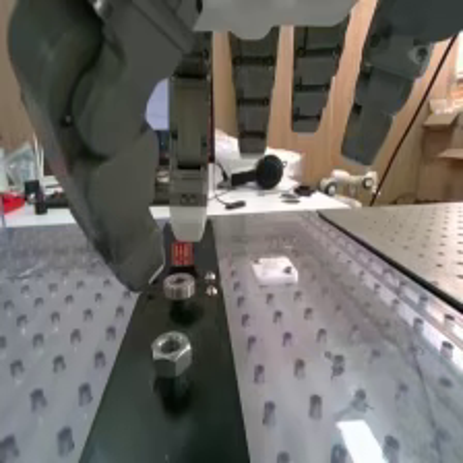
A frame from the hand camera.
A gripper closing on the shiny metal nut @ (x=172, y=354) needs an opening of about 1.8 cm.
